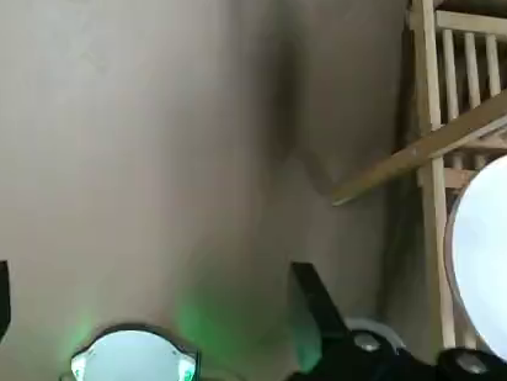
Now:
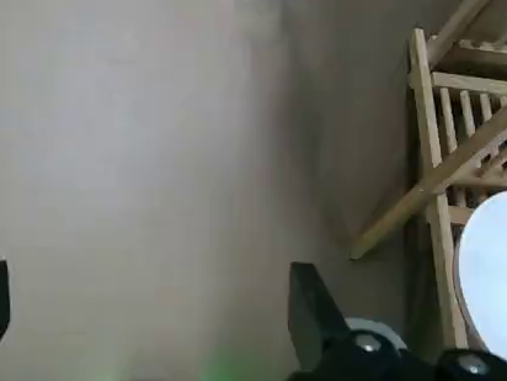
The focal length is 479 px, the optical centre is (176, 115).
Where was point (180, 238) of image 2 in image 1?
[152, 189]
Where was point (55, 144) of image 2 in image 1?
[8, 96]
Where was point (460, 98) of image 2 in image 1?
[465, 40]
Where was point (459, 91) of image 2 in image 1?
[464, 33]
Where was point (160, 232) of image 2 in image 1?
[131, 184]
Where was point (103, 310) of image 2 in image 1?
[76, 260]
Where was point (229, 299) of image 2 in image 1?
[206, 245]
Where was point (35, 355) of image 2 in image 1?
hidden
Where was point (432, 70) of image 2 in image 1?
[436, 10]
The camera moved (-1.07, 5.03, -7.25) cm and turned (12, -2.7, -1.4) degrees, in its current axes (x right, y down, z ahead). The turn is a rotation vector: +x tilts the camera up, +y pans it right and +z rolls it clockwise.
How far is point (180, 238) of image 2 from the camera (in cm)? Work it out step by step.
In image 1: (152, 189)
Lens distortion: small
Corrected for the turn = (152, 189) rotated by (-12, 2.7, 1.4) degrees = (171, 296)
Disparity in y = 296 - 238 = 58 px
Pixels from centre = 296 - 115 = 181 px
Depth = (focal length * move down - pixels from centre * move ahead) / disparity = (479 * 5.03 - 181 * (-7.25)) / 58 = (2409.37 - (-1312.25)) / 58 = 3721.62 / 58 = 64.2 cm
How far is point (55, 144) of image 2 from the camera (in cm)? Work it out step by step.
In image 1: (8, 96)
Lens distortion: small
Corrected for the turn = (8, 96) rotated by (-12, 2.7, 1.4) degrees = (30, 193)
Disparity in y = 193 - 144 = 49 px
Pixels from centre = 193 - 115 = 78 px
Depth = (focal length * move down - pixels from centre * move ahead) / disparity = (479 * 5.03 - 78 * (-7.25)) / 49 = (2409.37 - (-565.5)) / 49 = 2974.87 / 49 = 60.7 cm
